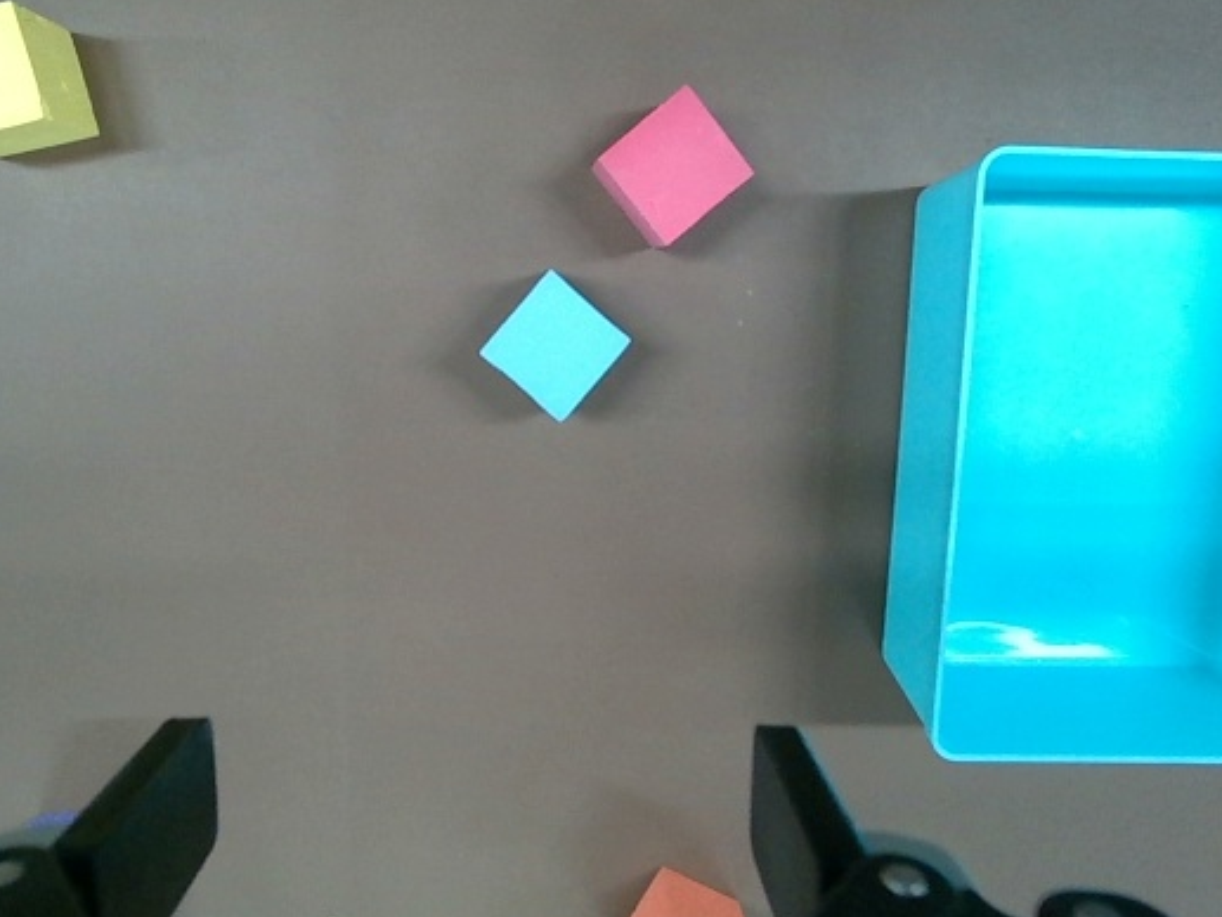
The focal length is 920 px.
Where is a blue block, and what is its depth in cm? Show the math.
Position in the image: (554, 348)
Edge pixels: (520, 387), (589, 306)
Apparent size = √((589 − 520)² + (387 − 306)²) = 106 px
Real size ≈ 5.7 cm
Depth = focal length × real size ÷ apparent size = 920 × 5.7 ÷ 106 = 49.5 cm
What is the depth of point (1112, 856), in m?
0.610
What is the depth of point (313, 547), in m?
0.571
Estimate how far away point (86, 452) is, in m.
0.560
